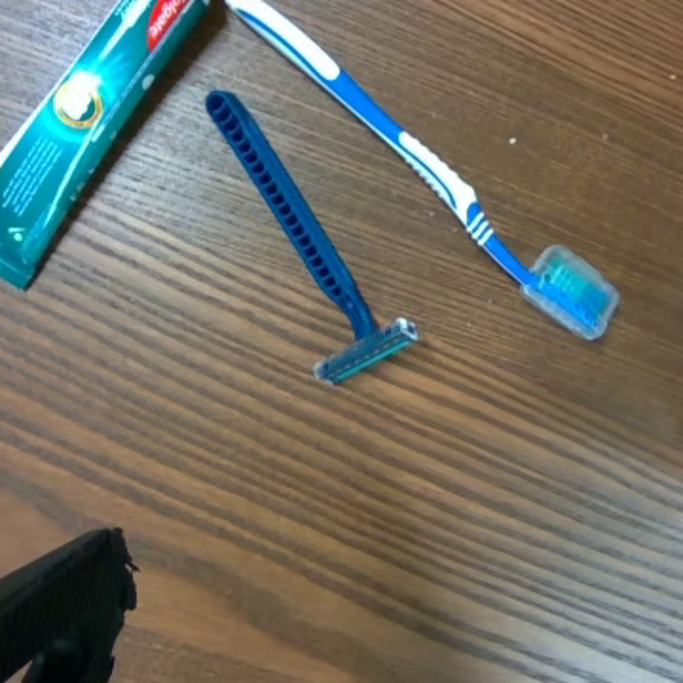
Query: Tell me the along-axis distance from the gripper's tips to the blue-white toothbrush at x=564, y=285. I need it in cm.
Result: 15.5cm
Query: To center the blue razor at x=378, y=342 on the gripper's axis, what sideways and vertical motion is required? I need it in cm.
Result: left 1.8cm, down 2.9cm
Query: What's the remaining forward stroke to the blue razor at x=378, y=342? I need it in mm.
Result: 136mm
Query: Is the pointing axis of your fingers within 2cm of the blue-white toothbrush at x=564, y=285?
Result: no
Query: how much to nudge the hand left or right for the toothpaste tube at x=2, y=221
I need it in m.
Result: left 0.149m
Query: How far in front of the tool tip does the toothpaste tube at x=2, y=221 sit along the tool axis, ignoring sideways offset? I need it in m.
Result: 0.140m
